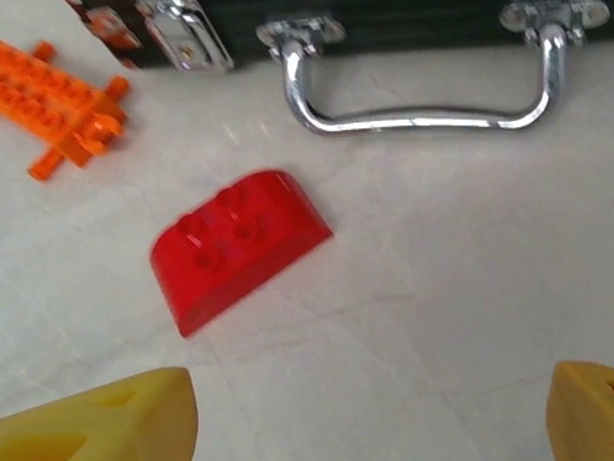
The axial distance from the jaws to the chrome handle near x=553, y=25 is 13.8 cm.
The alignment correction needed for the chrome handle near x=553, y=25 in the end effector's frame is 6.6 cm to the right and 3.3 cm up.
